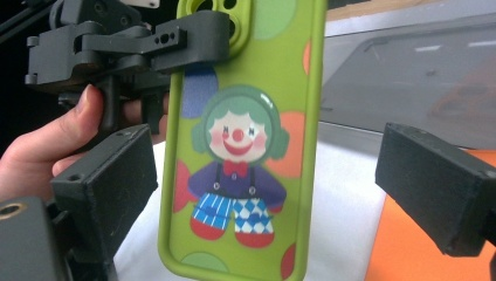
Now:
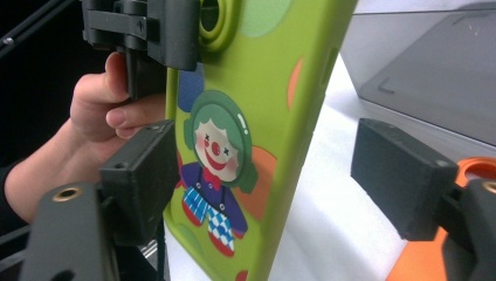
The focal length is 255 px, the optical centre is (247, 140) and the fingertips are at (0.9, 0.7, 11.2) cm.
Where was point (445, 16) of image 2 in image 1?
[358, 45]
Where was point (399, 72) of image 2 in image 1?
[333, 91]
